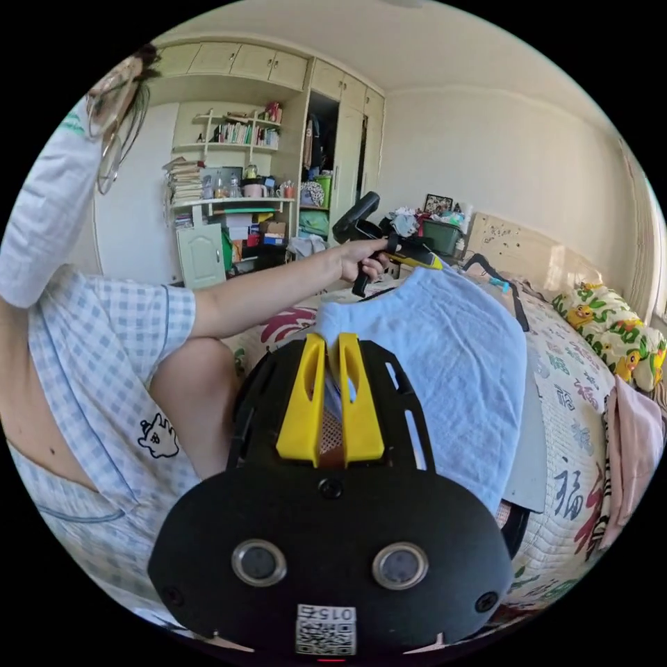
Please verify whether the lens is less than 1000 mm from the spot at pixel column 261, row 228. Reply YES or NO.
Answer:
NO
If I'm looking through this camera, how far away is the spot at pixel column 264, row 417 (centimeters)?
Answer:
6.9 cm
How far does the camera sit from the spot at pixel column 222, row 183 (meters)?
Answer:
1.245 m
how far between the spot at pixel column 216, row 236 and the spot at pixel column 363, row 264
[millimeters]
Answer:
1709 mm
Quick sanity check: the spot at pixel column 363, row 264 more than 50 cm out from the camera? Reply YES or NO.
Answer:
NO
